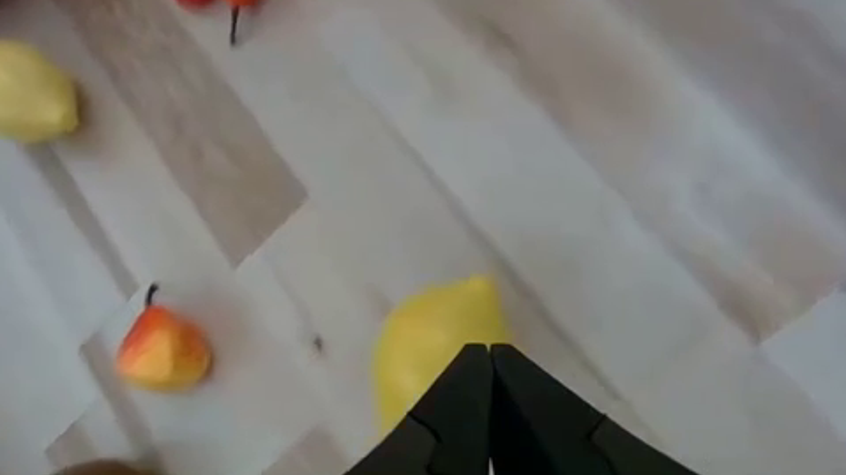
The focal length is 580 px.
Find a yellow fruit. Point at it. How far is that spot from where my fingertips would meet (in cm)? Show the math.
Where the fingertips would meet: pixel (490, 367), depth ~ 10.9 cm
Yellow fruit: pixel (16, 92), depth ~ 24.7 cm
Forward = object depth - fingertip depth = 24.7 - 10.9 = 13.8 cm
Right of the fingertips ~ -19.2 cm
Down from the fingertips ~ -9.5 cm
Total distance = sqrt(forward**2 + right**2 + down**2) = sqrt(13.8**2 + (-19.2)**2 + (-9.5)**2) = 25.5 cm
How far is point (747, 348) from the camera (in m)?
0.181
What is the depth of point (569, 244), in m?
0.201
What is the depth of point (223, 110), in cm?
25.1
